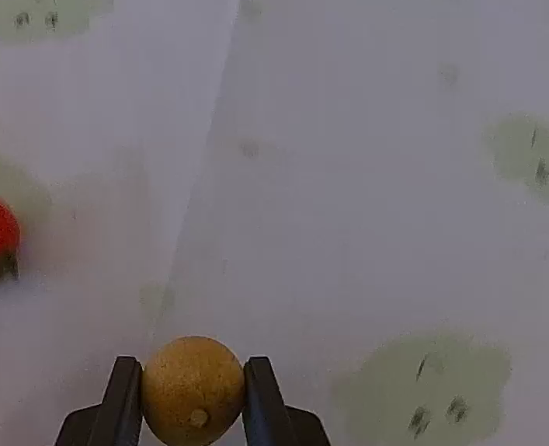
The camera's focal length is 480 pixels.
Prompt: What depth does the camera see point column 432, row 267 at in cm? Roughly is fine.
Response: approx. 16 centimetres

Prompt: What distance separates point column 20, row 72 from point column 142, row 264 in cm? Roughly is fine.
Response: approx. 10 centimetres

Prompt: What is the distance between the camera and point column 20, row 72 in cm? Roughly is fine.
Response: approx. 17 centimetres

